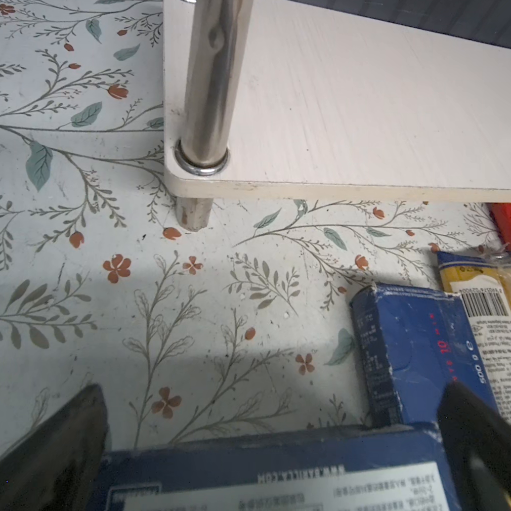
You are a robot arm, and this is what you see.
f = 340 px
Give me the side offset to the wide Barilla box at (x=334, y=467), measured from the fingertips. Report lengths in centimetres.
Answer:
right: 2.3
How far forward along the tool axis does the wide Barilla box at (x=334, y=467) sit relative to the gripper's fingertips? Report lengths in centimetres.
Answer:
0.8
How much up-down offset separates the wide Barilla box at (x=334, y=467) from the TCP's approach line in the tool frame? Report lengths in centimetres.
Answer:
down: 4.4
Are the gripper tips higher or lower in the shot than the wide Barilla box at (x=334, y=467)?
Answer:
higher
